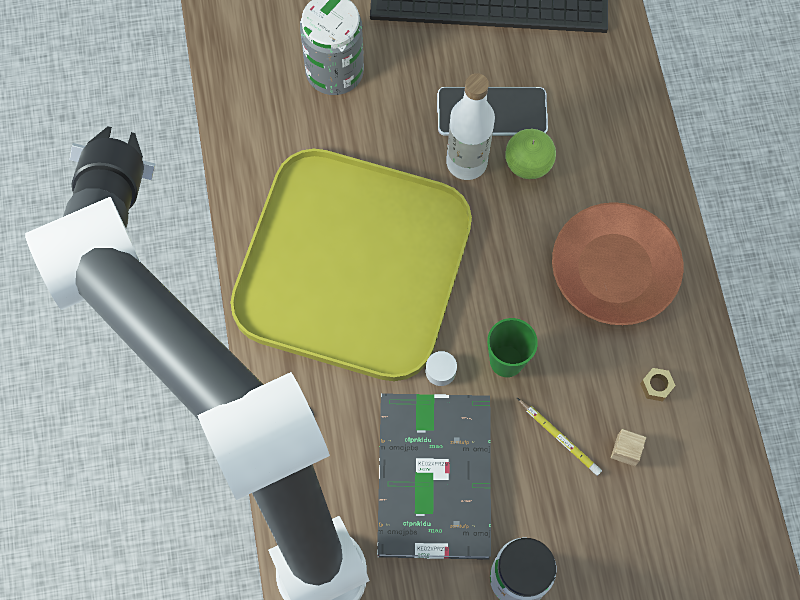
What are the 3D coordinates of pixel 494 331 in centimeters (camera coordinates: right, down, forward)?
(12.5, 4.2, 171.6)

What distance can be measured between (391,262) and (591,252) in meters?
0.283

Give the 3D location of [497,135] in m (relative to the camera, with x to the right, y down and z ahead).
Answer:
(0.143, -0.241, 1.894)

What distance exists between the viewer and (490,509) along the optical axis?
1689 millimetres

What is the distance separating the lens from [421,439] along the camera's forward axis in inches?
67.68

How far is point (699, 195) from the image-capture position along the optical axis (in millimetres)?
2856

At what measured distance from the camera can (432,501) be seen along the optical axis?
5.551 ft

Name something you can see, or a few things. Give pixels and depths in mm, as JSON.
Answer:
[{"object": "cylinder", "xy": [441, 368], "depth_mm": 1752}, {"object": "pen", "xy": [561, 438], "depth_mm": 1738}]

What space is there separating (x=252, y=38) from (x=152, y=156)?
98.9cm

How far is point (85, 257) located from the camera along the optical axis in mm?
1326

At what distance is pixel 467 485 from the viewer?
5.575 ft

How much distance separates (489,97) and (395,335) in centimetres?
39.2

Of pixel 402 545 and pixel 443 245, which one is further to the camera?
pixel 443 245

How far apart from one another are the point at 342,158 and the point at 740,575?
791 millimetres

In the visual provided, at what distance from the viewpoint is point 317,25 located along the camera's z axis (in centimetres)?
178.8

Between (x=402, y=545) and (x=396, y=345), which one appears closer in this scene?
(x=402, y=545)

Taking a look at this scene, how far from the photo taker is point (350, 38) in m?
1.787
